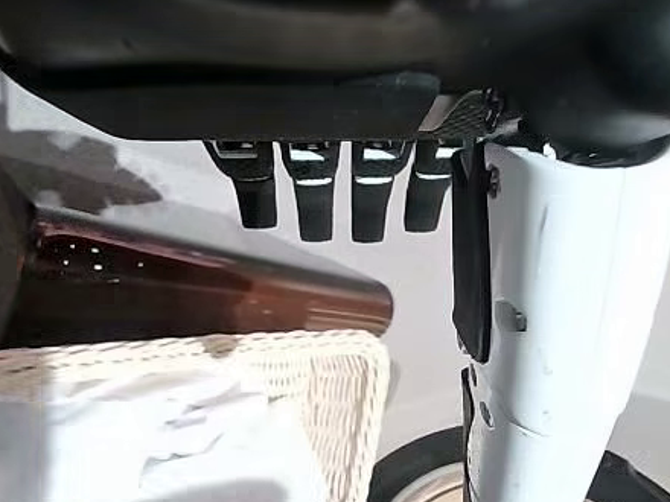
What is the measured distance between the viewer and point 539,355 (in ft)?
0.225

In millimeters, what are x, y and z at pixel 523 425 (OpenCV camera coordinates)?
(29, 27, 76)

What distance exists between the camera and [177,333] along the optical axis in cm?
29.4

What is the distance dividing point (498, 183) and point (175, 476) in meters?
0.252

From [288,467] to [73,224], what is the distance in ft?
0.632

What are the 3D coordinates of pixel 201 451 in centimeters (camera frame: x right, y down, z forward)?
(-7.2, 10.7, 26.2)

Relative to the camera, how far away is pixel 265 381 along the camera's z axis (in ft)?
0.926

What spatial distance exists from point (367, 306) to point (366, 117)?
1.045 ft

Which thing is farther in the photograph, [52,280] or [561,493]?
[52,280]

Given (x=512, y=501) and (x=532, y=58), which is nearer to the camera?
(x=532, y=58)

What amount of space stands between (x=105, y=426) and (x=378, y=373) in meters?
0.163

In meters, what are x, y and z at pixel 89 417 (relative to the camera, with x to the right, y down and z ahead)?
(-0.113, 0.076, 0.225)

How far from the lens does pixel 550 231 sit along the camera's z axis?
2.37 inches

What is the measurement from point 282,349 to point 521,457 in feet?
0.688

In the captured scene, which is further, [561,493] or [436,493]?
[436,493]

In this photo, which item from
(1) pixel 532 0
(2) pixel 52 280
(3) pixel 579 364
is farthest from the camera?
(2) pixel 52 280

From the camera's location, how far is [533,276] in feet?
0.211

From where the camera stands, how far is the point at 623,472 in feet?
1.445

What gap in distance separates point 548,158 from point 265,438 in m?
0.272

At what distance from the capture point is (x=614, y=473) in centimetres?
44.1

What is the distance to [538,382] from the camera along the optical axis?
0.071m

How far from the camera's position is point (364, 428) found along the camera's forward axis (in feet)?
1.075

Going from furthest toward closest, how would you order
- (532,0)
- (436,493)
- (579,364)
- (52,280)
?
(436,493) > (52,280) > (579,364) > (532,0)
